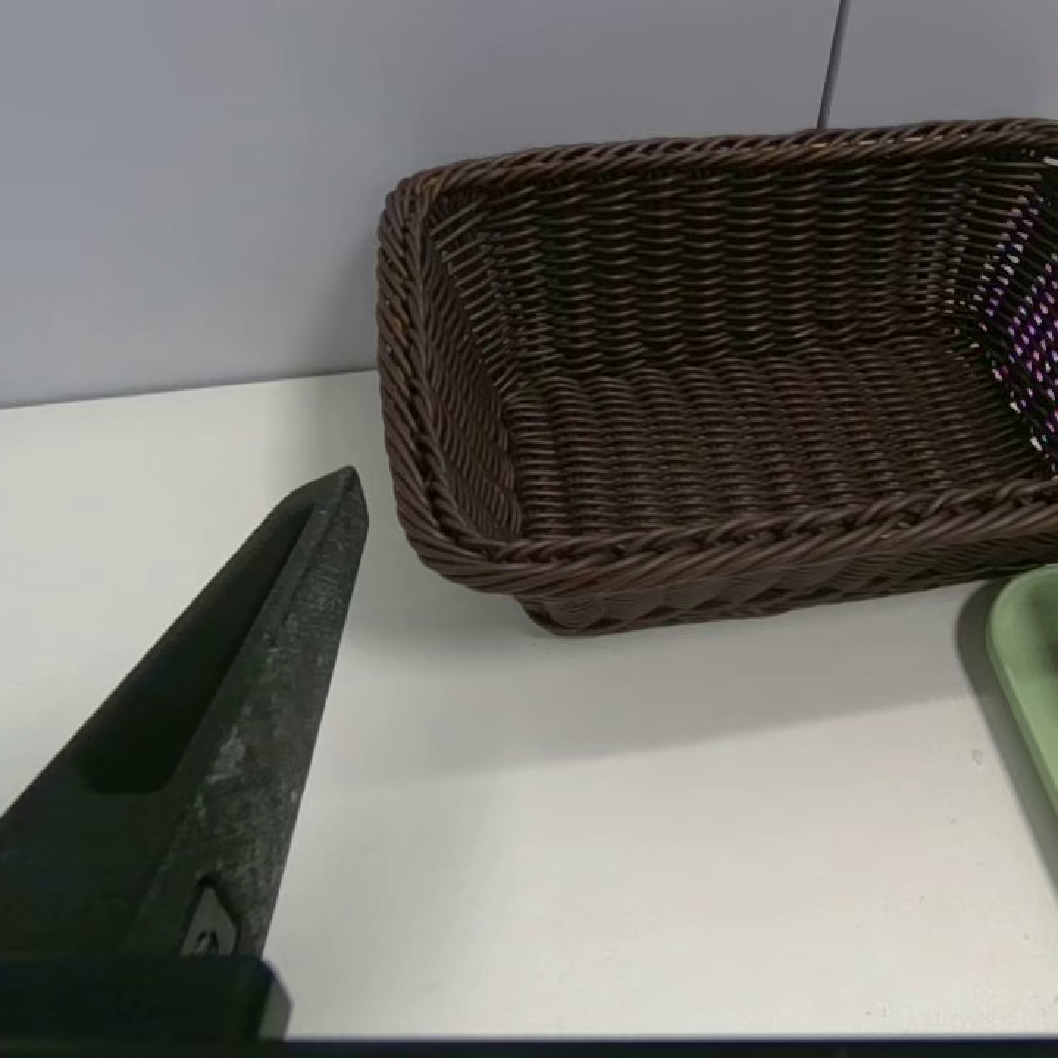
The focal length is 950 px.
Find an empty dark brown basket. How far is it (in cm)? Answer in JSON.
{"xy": [789, 369], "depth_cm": 44.3}
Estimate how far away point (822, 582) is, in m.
0.353
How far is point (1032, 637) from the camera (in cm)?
36.6
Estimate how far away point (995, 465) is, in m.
0.410
